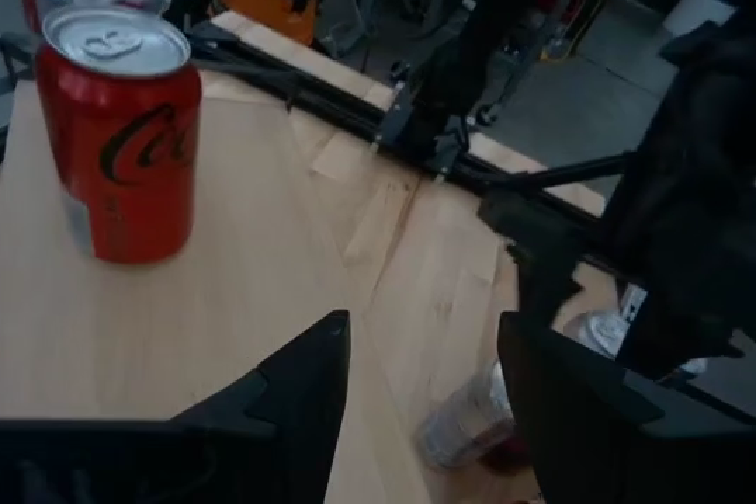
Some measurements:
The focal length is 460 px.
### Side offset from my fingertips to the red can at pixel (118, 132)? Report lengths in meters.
left by 0.124

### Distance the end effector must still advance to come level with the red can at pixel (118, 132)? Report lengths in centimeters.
10.0

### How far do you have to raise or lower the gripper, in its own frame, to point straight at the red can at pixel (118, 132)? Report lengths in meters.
up by 0.039

